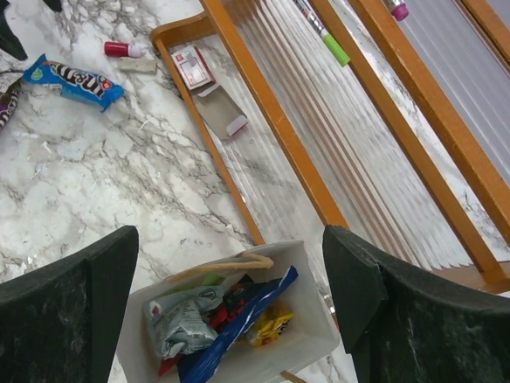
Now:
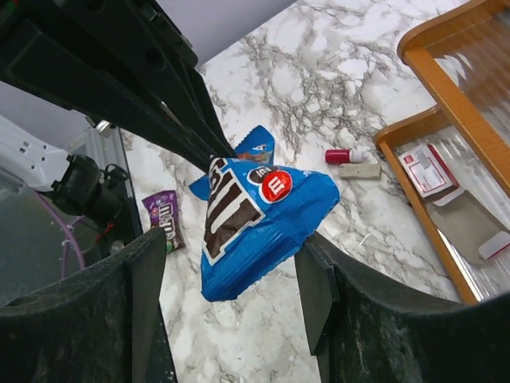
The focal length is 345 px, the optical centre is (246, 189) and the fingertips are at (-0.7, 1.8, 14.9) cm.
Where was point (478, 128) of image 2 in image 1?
[233, 39]
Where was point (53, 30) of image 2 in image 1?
out of view
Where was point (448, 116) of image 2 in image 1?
[214, 26]
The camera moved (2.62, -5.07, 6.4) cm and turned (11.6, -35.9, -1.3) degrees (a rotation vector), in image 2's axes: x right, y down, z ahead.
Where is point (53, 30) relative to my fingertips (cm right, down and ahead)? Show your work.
Same point in image 1: out of view, so can't triangulate
Estimated depth ≈ 13.4 cm
Right of the camera ≈ -7.6 cm
Down from the camera ≈ -6.3 cm
Offset = (right, down, depth) - fingertips = (-7.6, -6.3, 13.4) - (-0.7, 1.8, 14.9) = (-6.9, -8.1, -1.5) cm
Between the fingers? no
